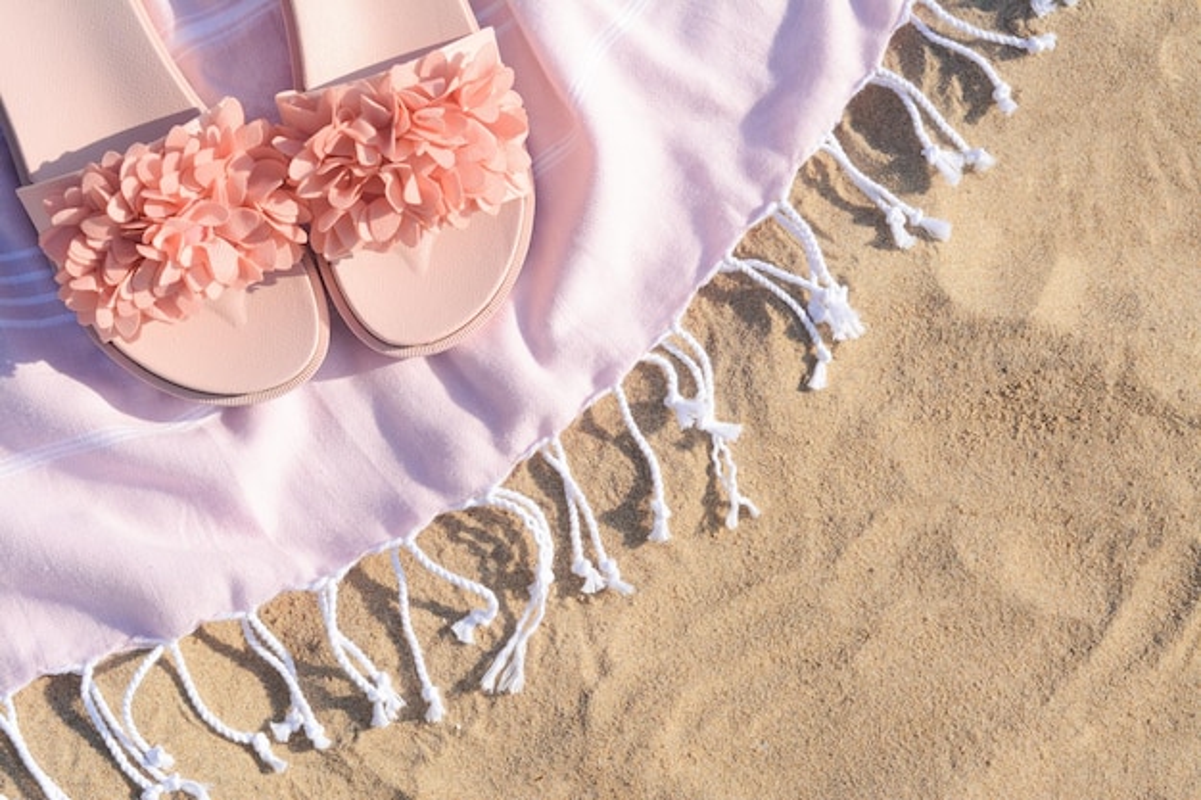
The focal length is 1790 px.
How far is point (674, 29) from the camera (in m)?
0.74
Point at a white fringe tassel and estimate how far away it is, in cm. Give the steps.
Position in the image: (705, 417)
Edges: (674, 329), (737, 526)
Span in the image = sqrt((737 - 674)^2 + (526 - 329)^2) = 207 px
Physical span: about 8.6 cm
Distance from the camera = focal length * physical span / span in the image = 1790 * 8.6 / 207 = 74.4 cm
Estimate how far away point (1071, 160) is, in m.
0.75
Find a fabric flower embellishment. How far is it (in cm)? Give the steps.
Position in the image: (173, 223)
Edges: (58, 282), (286, 165)
Span in the image = sqrt((286 - 58)^2 + (282 - 165)^2) = 256 px
Physical span: about 9.8 cm
Distance from the camera = focal length * physical span / span in the image = 1790 * 9.8 / 256 = 68.5 cm
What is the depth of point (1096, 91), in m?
0.75
